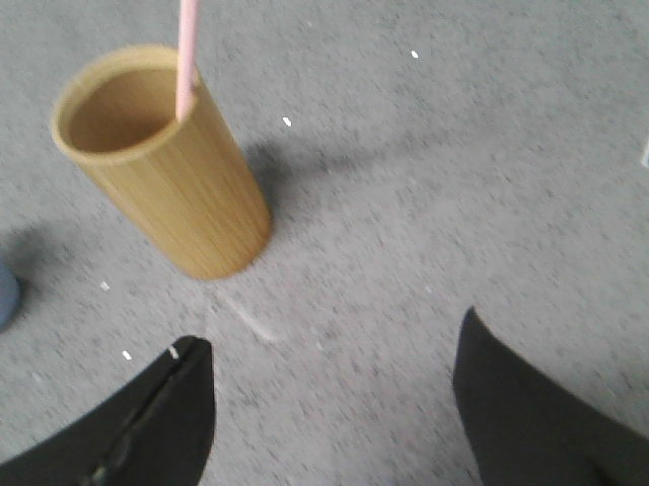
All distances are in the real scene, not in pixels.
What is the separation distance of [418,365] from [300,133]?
0.682 feet

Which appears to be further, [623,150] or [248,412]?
[623,150]

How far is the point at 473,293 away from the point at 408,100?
17.1cm

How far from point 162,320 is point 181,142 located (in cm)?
15.0

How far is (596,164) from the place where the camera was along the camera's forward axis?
0.334 metres

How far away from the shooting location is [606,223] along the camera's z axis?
0.311 m

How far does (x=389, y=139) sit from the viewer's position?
1.255 feet

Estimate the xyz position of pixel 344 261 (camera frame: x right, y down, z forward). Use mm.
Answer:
(15, 21, 336)

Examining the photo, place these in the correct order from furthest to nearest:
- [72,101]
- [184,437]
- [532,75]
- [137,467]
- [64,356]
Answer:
[532,75], [64,356], [72,101], [184,437], [137,467]

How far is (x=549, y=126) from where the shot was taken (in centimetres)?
35.8

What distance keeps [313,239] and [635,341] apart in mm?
199

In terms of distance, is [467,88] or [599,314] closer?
[599,314]

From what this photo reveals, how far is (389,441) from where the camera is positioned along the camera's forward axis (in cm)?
27.3

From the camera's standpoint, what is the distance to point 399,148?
1.234 ft

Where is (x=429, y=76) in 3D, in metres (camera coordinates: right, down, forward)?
(0.088, -0.126, 0.408)

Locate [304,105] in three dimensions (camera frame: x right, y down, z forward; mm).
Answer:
(-14, -106, 421)

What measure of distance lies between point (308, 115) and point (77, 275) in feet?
0.717

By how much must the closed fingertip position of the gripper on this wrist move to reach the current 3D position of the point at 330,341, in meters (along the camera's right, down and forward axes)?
(0.002, 0.037, 0.193)

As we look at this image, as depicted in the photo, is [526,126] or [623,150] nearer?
[623,150]

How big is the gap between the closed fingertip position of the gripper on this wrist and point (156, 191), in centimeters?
17.5

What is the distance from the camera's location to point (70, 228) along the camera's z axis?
405mm

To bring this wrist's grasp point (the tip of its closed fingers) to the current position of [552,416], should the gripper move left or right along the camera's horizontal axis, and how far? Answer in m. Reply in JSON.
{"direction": "right", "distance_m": 0.032}

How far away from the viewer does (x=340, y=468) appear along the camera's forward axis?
0.892 feet

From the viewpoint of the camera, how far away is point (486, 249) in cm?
31.9

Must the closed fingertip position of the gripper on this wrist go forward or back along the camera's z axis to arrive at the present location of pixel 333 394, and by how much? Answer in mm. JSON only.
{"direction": "forward", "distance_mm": 176}

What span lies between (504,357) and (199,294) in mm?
279

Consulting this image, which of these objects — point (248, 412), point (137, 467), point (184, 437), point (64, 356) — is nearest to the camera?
point (137, 467)
